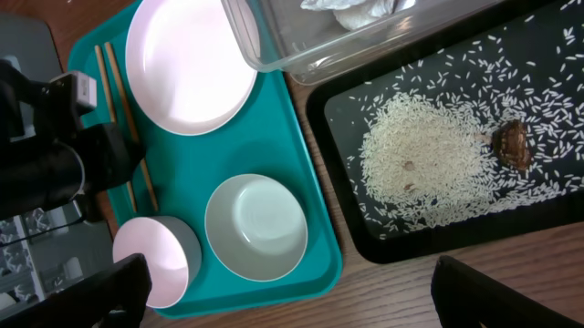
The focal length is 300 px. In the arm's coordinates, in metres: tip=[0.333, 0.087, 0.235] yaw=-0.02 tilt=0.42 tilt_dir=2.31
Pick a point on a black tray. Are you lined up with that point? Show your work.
Black tray: at (552, 213)
Going straight down, the gripper lands at: (355, 167)
Error right in the picture ≈ 0.177 m
Error up in the picture ≈ -0.031 m
Picture right, in the arm's axes = (cos(yaw), sin(yaw)) = (cos(-0.02), sin(-0.02)) = (1.000, -0.020)
Picture up, in the arm's axes = (-sin(yaw), cos(yaw)) = (0.020, 1.000)
Move = error right × picture right + error up × picture up = 0.177 × (1.000, -0.020) + (-0.031) × (0.020, 1.000) = (0.176, -0.035) m
New position = tip + move = (0.333, 0.087) + (0.176, -0.035) = (0.509, 0.052) m
Length of the move = √(0.176² + (-0.035)²) = 0.179 m
Lined up (within 0.02 m)? 0.179 ≥ 0.02, so no
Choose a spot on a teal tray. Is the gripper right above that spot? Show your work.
Teal tray: at (256, 146)
Going straight down, the gripper lands at: (355, 167)
Error right in the picture ≈ -0.116 m
Error up in the picture ≈ 0.020 m
Picture right, in the arm's axes = (cos(yaw), sin(yaw)) = (cos(-0.02), sin(-0.02)) = (1.000, -0.020)
Picture up, in the arm's axes = (-sin(yaw), cos(yaw)) = (0.020, 1.000)
Move = error right × picture right + error up × picture up = -0.116 × (1.000, -0.020) + 0.020 × (0.020, 1.000) = (-0.116, 0.022) m
New position = tip + move = (0.333, 0.087) + (-0.116, 0.022) = (0.217, 0.109) m
Length of the move = √((-0.116)² + 0.022²) = 0.118 m
Lined up (within 0.02 m)? 0.118 ≥ 0.02, so no
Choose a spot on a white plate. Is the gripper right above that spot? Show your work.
White plate: at (192, 76)
Going straight down, the gripper lands at: (355, 167)
Error right in the picture ≈ -0.202 m
Error up in the picture ≈ 0.104 m
Picture right, in the arm's axes = (cos(yaw), sin(yaw)) = (cos(-0.02), sin(-0.02)) = (1.000, -0.020)
Picture up, in the arm's axes = (-sin(yaw), cos(yaw)) = (0.020, 1.000)
Move = error right × picture right + error up × picture up = -0.202 × (1.000, -0.020) + 0.104 × (0.020, 1.000) = (-0.200, 0.108) m
New position = tip + move = (0.333, 0.087) + (-0.200, 0.108) = (0.133, 0.195) m
Length of the move = √((-0.200)² + 0.108²) = 0.227 m
Lined up (within 0.02 m)? 0.227 ≥ 0.02, so no
